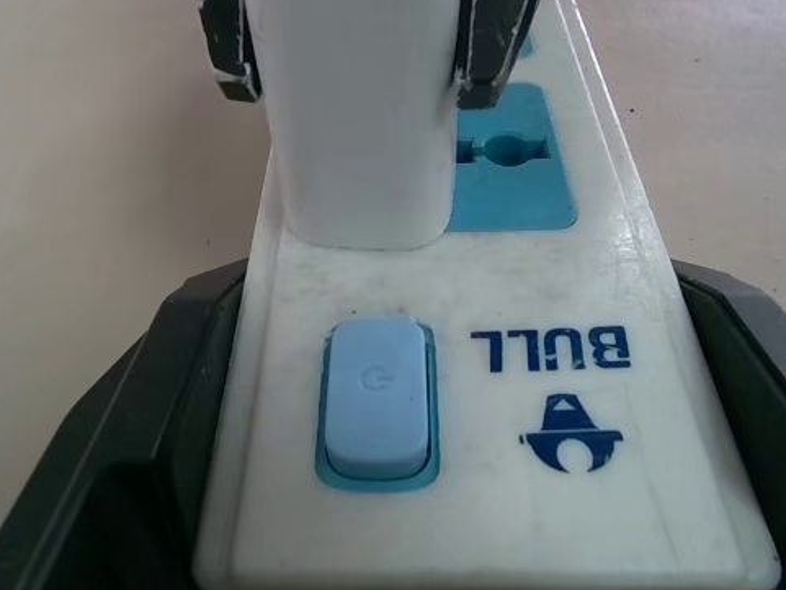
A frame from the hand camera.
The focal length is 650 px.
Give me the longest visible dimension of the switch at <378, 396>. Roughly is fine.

Around 2 cm long.

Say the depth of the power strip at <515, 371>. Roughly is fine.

It's about 8 cm away.

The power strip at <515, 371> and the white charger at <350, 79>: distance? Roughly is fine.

Somewhere around 4 cm.

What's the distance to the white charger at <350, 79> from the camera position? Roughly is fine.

I'd estimate 7 cm.

